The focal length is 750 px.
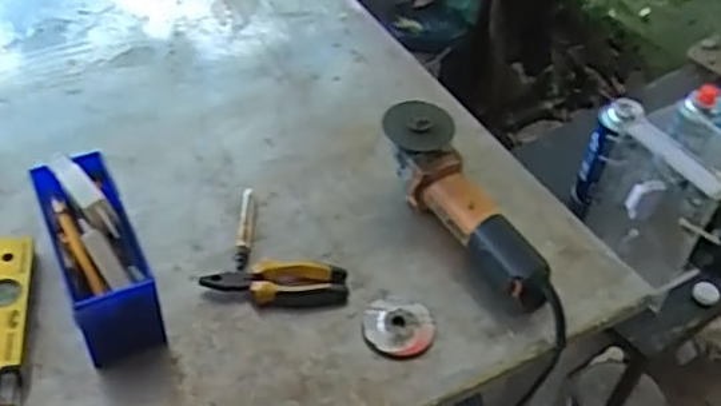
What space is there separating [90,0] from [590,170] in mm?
840

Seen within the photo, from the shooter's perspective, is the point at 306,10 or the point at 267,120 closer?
the point at 267,120

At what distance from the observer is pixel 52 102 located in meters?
1.102

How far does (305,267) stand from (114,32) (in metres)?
0.521

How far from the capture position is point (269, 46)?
116.3 cm

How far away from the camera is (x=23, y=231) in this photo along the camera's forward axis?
0.844 m

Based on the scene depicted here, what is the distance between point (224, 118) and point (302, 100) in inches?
4.75

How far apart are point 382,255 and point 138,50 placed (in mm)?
477

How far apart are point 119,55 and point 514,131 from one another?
4.754ft

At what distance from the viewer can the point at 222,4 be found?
1157 millimetres

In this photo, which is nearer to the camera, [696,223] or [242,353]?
[242,353]

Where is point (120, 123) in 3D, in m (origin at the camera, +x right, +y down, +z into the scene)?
(-0.346, -0.115, 1.091)

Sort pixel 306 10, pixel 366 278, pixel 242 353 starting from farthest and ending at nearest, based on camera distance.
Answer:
1. pixel 306 10
2. pixel 366 278
3. pixel 242 353

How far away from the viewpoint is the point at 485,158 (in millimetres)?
1126

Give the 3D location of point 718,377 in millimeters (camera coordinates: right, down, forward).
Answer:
(843, 410, 1775)

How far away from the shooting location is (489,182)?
3.709 ft

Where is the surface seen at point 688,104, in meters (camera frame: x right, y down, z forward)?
(0.510, -0.153, 1.174)

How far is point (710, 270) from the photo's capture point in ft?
3.857

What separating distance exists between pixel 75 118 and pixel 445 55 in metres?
1.251

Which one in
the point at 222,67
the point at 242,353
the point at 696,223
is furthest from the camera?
the point at 222,67

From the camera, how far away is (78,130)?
1106 millimetres

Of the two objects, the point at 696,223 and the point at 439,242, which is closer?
the point at 439,242

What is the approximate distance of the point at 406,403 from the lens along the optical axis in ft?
2.448
